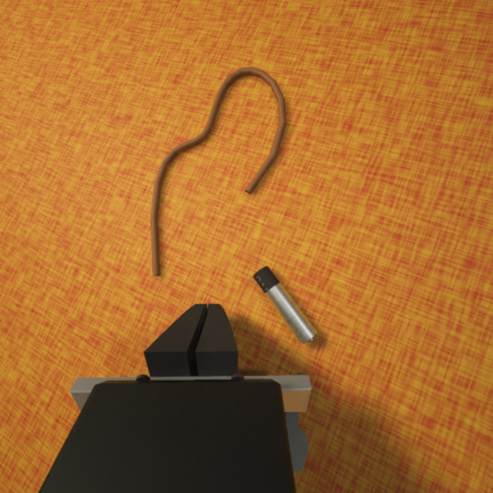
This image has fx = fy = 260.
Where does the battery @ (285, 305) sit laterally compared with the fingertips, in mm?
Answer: 42 mm right, more or less.
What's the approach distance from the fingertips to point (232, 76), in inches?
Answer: 4 in or so.
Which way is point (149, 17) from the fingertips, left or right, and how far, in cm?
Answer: My estimate is 5 cm left.
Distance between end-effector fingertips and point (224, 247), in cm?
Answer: That's about 4 cm.
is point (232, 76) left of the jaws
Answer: no
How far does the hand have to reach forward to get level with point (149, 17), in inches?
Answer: 6 in more.
